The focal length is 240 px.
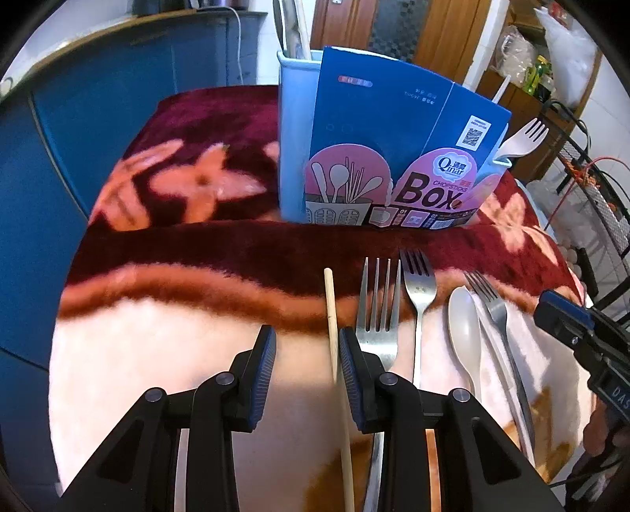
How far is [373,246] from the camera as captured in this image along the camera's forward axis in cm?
16.4

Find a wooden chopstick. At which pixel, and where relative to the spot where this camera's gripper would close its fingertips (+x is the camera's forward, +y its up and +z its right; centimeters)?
(333, 339), offset (-0.3, -0.3, 1.3)

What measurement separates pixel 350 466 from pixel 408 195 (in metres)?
0.164

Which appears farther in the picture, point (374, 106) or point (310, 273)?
point (310, 273)

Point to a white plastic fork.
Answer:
(520, 140)

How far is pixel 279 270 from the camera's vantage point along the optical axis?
145 mm

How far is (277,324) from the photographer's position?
12.9 cm

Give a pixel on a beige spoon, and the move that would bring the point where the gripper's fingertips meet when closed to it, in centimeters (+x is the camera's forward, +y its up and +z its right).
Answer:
(465, 331), offset (0.0, -0.5, 10.1)

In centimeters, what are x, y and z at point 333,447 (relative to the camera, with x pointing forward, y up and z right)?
(9.9, -9.0, 1.2)

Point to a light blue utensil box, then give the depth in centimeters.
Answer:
(295, 142), 12.0 centimeters

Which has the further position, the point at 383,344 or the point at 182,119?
the point at 182,119

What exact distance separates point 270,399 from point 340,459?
4.9 centimetres

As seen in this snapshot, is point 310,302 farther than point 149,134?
No

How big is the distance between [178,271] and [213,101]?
28.6 centimetres

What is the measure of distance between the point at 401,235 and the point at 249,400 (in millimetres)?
152

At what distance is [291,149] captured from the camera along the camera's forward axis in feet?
0.410

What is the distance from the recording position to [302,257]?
0.497 ft

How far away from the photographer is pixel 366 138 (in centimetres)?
11.2

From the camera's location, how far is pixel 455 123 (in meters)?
0.099

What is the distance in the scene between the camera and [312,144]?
11.8 cm

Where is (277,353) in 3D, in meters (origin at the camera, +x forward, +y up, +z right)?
(0.122, -0.044, -0.017)
